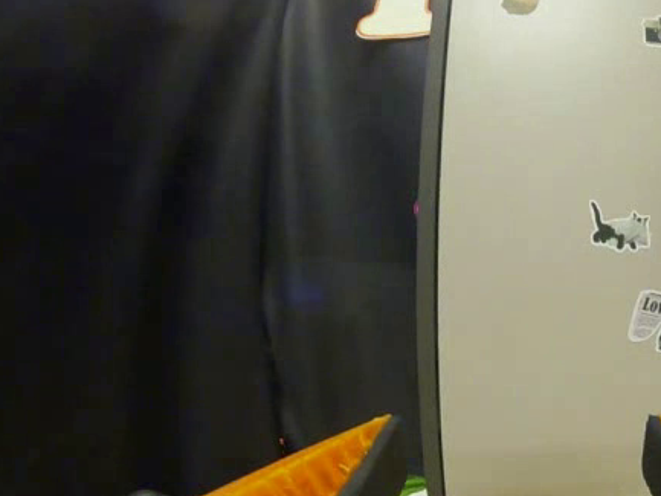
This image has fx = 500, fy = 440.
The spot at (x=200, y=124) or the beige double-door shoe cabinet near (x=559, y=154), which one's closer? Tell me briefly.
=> That would be the beige double-door shoe cabinet near (x=559, y=154).
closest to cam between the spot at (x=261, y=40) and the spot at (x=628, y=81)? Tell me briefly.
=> The spot at (x=628, y=81) is the nearer one.
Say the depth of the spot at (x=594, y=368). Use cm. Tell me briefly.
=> It's roughly 34.5 centimetres from the lens.
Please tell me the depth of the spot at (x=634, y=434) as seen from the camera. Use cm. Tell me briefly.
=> I'd estimate 33.2 centimetres.
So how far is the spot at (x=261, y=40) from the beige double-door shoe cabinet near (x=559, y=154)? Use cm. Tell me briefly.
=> Around 71.9 centimetres.
